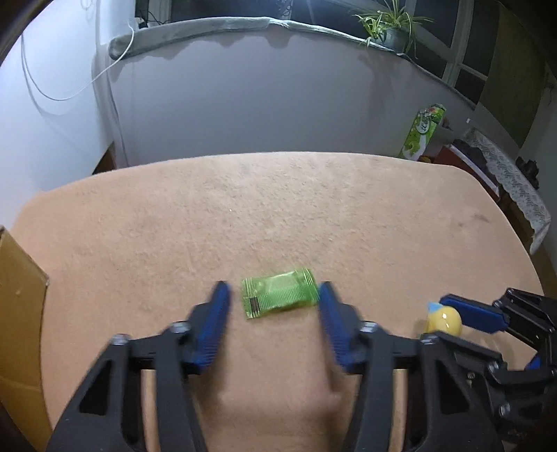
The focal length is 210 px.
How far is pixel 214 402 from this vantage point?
0.271 feet

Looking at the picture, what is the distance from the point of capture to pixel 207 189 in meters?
0.178

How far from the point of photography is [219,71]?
1.436ft

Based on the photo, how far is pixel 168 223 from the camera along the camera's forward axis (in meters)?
0.151

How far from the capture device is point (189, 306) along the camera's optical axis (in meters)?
0.116

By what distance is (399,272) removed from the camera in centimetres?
14.6

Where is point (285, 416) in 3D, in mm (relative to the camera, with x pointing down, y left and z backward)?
(97, -6, -81)

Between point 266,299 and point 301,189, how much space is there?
0.109m

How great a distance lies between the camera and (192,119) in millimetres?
524

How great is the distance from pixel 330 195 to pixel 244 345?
14.6 cm

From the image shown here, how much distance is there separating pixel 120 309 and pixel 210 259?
72 mm

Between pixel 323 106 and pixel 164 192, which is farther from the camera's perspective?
pixel 323 106

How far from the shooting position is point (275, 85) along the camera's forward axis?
0.502m

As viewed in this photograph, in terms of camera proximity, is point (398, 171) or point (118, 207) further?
point (398, 171)

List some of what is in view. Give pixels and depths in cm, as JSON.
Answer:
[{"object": "green packet", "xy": [280, 292], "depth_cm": 12.5}]

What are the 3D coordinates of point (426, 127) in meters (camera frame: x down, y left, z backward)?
(-0.424, -0.622, -0.633)

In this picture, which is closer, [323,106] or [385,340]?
[385,340]

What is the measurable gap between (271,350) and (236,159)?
178 millimetres
